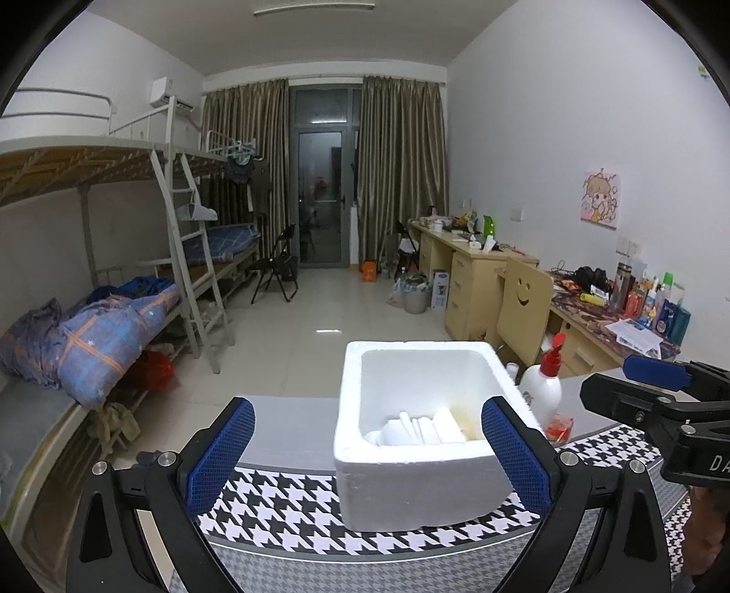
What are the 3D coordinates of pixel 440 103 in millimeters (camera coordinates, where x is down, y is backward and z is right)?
(-2834, -2838, 976)

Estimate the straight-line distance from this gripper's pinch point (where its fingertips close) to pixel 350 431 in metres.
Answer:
0.095

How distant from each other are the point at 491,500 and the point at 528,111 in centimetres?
241.3

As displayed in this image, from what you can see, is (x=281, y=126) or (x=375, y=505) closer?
(x=375, y=505)

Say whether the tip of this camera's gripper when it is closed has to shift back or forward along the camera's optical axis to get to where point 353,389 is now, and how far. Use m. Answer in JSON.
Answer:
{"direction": "forward", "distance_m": 0.123}

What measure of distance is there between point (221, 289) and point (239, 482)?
9.128 feet

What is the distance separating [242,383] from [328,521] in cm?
150.9

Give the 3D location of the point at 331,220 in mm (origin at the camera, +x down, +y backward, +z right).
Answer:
(-1307, -3595, -486)

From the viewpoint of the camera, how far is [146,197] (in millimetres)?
1975

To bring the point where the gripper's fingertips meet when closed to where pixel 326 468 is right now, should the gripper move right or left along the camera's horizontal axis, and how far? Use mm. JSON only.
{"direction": "left", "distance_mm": 54}

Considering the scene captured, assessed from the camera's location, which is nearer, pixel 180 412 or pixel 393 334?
pixel 180 412

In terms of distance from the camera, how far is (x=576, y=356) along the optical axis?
2.646ft

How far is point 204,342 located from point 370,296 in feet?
5.809

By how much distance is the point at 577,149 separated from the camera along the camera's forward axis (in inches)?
43.29

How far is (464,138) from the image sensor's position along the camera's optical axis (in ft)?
8.599

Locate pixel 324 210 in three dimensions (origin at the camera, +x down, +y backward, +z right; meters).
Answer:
(-1.430, -3.539, -0.569)

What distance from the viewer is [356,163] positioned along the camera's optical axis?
3.271 meters

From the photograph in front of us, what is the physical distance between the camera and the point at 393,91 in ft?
8.953

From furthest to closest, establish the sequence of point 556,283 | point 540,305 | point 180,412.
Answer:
point 180,412
point 556,283
point 540,305

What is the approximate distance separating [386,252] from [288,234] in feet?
4.113

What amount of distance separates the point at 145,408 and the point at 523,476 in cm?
187.1

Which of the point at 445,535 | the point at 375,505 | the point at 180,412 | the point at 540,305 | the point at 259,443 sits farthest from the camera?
the point at 180,412

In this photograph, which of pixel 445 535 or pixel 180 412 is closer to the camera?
pixel 445 535

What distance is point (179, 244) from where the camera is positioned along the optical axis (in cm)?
127.9

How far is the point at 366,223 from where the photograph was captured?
343.7 cm

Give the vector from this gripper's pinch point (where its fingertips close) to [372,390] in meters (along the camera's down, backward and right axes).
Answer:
(0.053, -0.202, 0.007)

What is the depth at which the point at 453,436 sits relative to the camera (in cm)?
31.9
